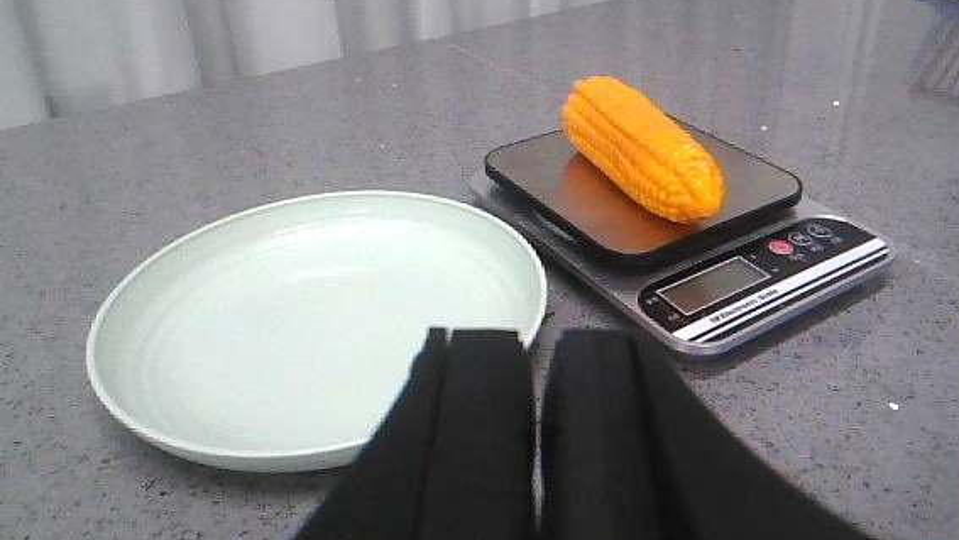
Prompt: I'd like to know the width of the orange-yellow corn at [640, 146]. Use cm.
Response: 4.7 cm.

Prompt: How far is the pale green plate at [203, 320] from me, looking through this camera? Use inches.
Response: 15.7 in.

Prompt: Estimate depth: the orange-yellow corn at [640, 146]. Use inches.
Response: 17.0 in.

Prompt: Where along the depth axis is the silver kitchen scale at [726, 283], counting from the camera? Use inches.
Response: 15.7 in.

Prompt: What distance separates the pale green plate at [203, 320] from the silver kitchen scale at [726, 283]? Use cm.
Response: 25.1 cm.

